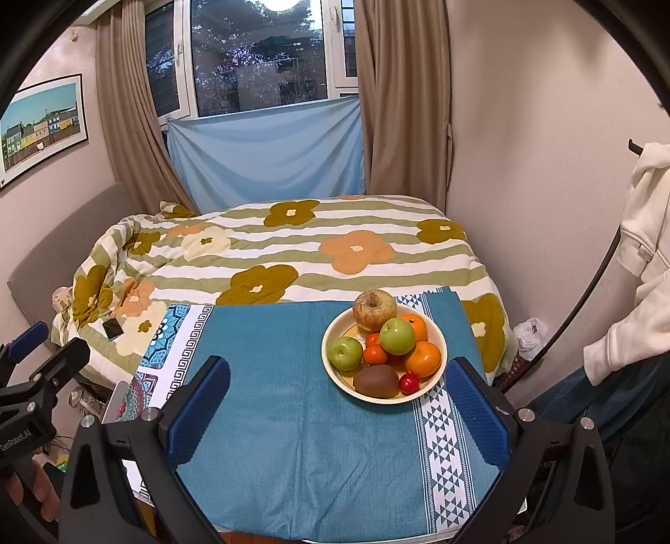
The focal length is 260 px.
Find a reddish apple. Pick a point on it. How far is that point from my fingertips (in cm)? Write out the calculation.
Where the fingertips would meet: at (337, 357), depth ≈ 12.9 cm
Reddish apple: at (374, 310), depth ≈ 39.4 cm
Forward = object depth − fingertip depth = 39.4 − 12.9 = 26.5 cm
Right of the fingertips ≈ 5.9 cm
Down from the fingertips ≈ 0.0 cm
Distance = √(forward² + right² + down²) = √(26.5² + 5.9² + 0.0²) = 27.1 cm
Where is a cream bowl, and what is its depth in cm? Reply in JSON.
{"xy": [337, 378], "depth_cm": 35.0}
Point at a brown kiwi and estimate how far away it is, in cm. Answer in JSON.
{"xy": [376, 381], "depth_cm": 33.6}
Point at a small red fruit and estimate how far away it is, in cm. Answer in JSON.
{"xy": [409, 383], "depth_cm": 33.5}
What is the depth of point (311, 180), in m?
1.56
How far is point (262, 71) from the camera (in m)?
1.09
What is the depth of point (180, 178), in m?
1.43
